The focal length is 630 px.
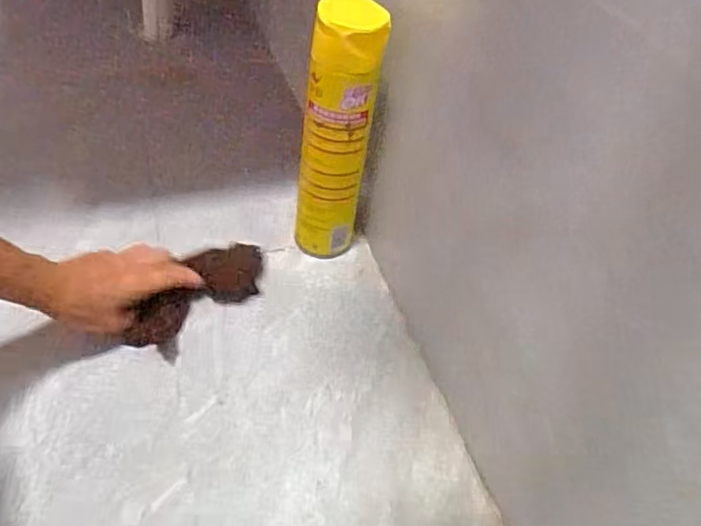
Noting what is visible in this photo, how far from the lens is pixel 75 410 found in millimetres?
540

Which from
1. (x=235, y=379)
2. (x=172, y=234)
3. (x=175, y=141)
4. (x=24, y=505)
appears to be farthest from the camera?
(x=175, y=141)

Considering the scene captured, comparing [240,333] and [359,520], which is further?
[240,333]

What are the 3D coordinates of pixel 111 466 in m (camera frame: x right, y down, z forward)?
(-0.189, 0.155, 0.517)

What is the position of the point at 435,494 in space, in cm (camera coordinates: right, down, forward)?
(6.6, 18.1, 54.2)

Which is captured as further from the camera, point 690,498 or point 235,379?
point 235,379

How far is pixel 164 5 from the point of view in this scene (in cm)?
97.6

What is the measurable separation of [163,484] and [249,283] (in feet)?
0.682

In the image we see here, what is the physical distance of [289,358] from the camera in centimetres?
61.0

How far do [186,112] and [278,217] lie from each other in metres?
0.517

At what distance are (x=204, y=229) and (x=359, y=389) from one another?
25.8 cm

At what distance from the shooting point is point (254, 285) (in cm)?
65.5

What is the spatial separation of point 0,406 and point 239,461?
0.668ft

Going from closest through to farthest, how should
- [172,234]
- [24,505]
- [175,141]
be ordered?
[24,505] → [172,234] → [175,141]

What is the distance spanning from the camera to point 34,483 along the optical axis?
19.70 inches

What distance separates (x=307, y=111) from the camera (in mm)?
570

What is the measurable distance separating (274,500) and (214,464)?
0.184 ft

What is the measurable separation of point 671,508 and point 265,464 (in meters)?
0.309

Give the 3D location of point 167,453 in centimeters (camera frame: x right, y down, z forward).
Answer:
(-14.8, 14.9, 52.9)

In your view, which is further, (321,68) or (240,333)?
(240,333)

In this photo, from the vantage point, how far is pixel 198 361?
0.590m

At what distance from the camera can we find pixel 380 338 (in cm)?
63.5

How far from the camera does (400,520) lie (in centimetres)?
52.4
